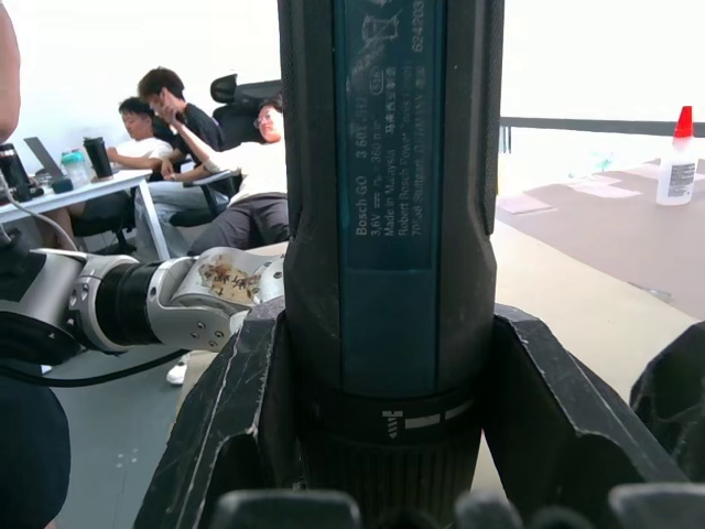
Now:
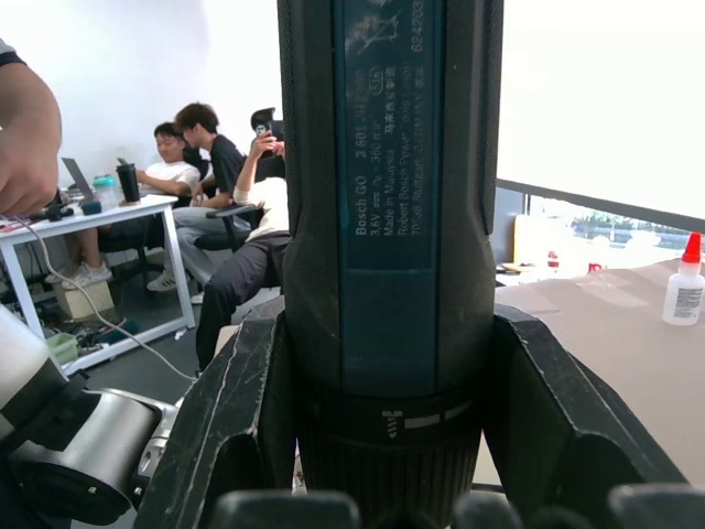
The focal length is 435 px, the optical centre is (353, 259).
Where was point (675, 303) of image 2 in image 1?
[669, 182]
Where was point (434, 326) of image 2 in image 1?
on the gripper
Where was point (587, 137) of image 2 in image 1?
[565, 57]
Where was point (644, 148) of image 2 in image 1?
[624, 58]
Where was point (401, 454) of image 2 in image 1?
on the gripper
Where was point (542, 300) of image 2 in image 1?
[534, 202]
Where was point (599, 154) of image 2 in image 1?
[578, 73]
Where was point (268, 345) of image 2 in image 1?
on the gripper
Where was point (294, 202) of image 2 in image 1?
on the gripper
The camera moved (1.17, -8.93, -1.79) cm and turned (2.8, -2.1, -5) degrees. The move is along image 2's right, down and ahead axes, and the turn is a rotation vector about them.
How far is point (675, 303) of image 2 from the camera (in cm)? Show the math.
In image 1: (669, 182)
Lens distortion: small
With the camera's turn undone = (669, 182) rotated by (-2.8, 2.1, 5) degrees = (697, 231)
Disparity in y = 231 - 303 = -72 px
Pixels from centre = 231 - 259 = -28 px
Depth = (focal length × move down - pixels from centre × move ahead) / disparity = (435 × (-8.93) - (-28) × (-1.79)) / (-72) = (-3884.55 - 50.12) / (-72) = -3934.67 / (-72) = 54.6 cm
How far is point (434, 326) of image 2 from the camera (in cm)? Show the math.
In image 1: it moves with the camera, so can't triangulate
Depth ≈ 6.8 cm
